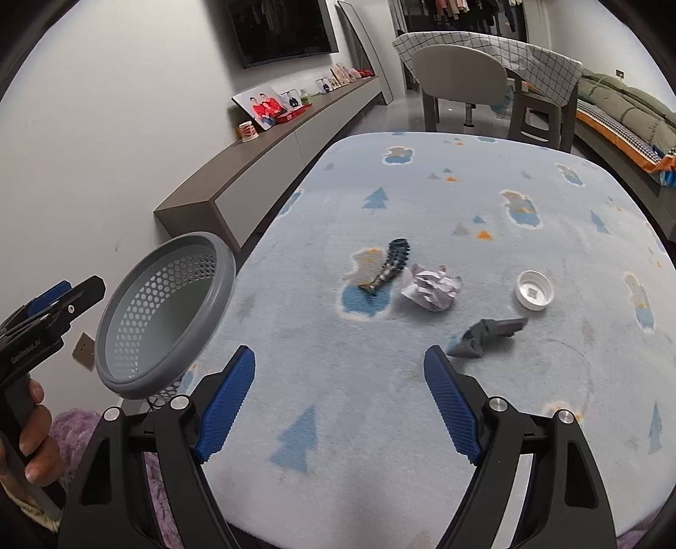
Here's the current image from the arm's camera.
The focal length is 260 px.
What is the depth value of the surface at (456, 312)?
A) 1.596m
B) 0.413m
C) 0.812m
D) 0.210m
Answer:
D) 0.210m
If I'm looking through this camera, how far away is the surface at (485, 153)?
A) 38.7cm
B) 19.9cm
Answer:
A) 38.7cm
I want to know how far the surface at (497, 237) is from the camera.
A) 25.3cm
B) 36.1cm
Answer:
A) 25.3cm
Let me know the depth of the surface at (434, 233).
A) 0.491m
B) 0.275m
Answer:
B) 0.275m
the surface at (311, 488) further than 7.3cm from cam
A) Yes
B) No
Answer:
A) Yes
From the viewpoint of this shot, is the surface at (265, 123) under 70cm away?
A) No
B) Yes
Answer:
A) No
